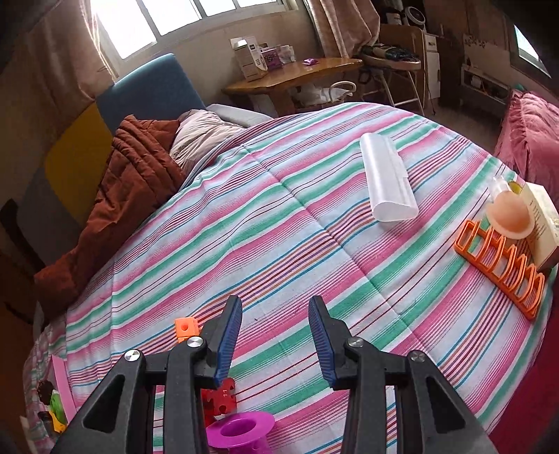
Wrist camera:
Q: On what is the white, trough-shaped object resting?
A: The white, trough-shaped object is on the striped cloth.
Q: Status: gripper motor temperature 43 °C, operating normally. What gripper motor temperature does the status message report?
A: 43 °C
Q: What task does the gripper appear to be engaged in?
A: Picking up small objects
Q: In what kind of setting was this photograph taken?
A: It was taken indoors, in a lived-in room with windows and curtains.
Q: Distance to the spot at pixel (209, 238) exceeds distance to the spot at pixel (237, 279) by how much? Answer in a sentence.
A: Relative to the spot at pixel (237, 279), the spot at pixel (209, 238) is further back by 5.0 centimetres.
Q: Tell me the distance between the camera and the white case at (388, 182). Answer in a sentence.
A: From the look of it, the white case at (388, 182) is 20.8 centimetres from the camera.
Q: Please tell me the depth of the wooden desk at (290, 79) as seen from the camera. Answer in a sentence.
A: The depth at the wooden desk at (290, 79) is 61.0 centimetres.
